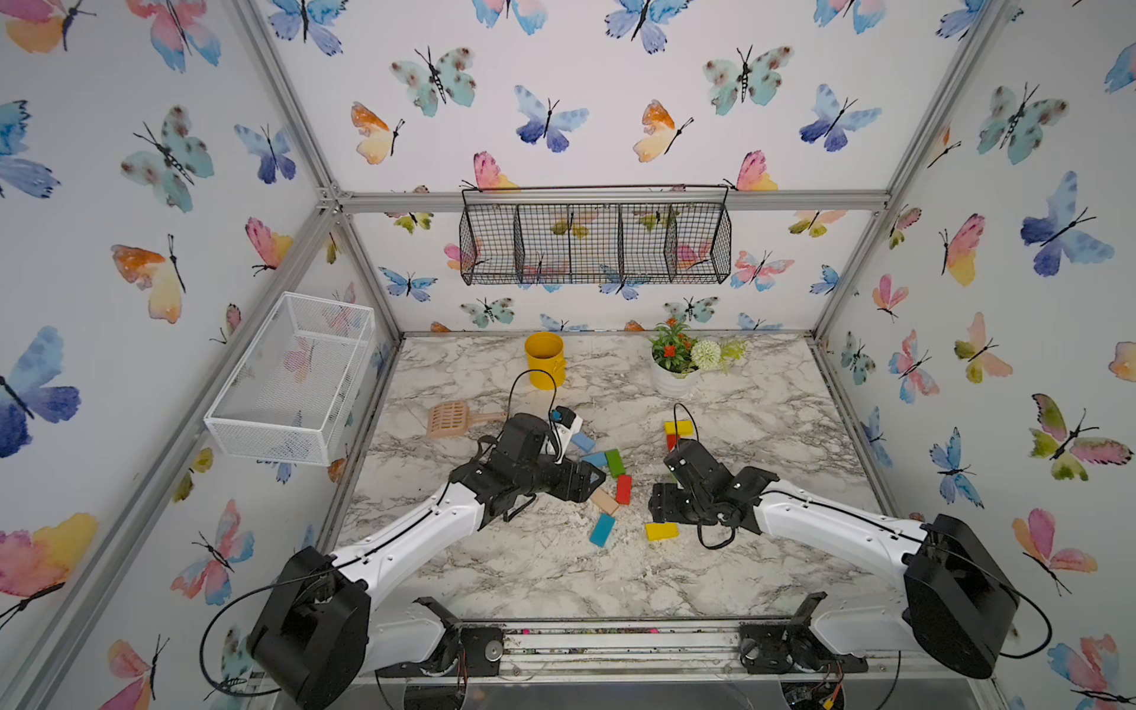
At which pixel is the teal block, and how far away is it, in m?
(602, 531), 0.890 m
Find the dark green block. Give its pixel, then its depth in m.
(616, 468), 0.976 m
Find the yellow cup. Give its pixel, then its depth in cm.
(546, 355), 105.7 cm
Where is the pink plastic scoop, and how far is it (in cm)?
(447, 419), 103.7 cm
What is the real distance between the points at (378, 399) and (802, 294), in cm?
114.6
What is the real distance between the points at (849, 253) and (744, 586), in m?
0.802
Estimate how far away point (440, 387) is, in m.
1.121
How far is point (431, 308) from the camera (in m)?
1.209
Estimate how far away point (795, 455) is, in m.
0.997
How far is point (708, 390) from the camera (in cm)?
112.0
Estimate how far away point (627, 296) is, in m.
1.188
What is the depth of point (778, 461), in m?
0.988
